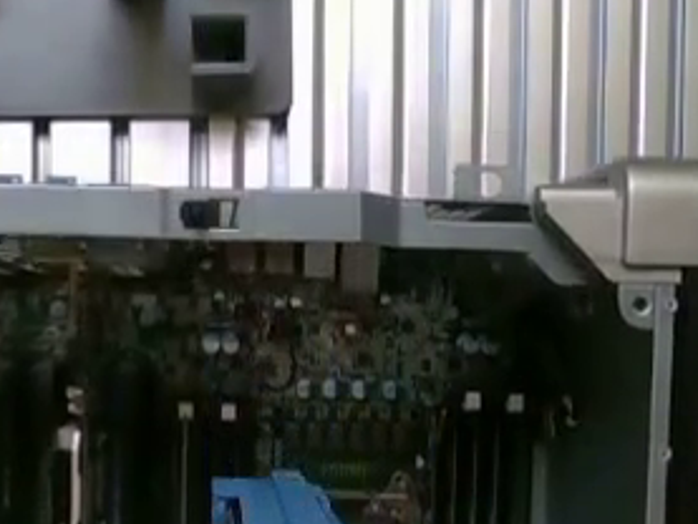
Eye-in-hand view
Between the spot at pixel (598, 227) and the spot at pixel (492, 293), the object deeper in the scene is the spot at pixel (492, 293).
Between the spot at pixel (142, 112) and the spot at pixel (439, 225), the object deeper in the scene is the spot at pixel (142, 112).
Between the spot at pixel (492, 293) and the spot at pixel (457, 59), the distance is 119 mm.
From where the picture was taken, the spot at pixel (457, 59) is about 518 mm away.
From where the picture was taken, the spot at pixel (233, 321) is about 473 mm away.
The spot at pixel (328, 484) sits 473 mm from the camera.
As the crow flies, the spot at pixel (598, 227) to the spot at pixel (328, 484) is 195 mm.
